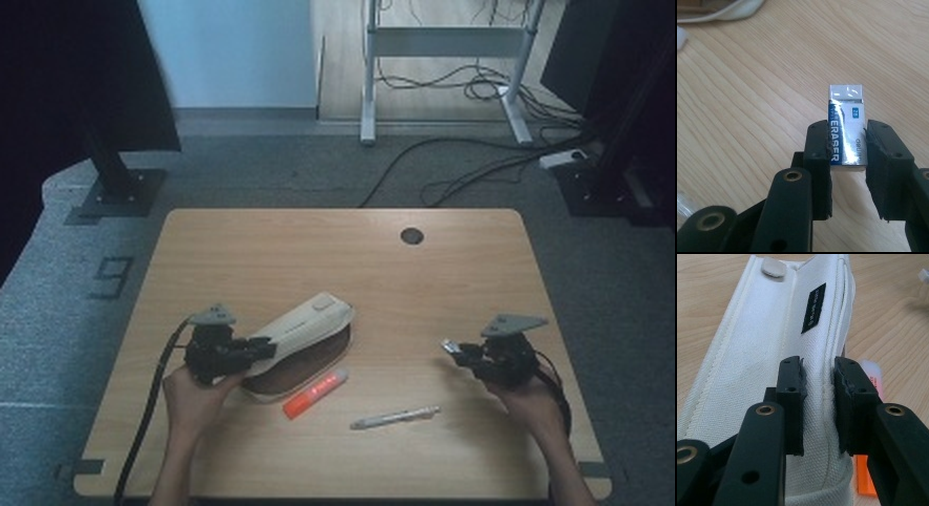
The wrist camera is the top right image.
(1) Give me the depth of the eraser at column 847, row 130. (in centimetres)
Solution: About 9.2 cm
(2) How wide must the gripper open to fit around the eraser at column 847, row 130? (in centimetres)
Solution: About 1.5 cm
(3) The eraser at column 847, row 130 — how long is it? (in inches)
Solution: About 1.4 in
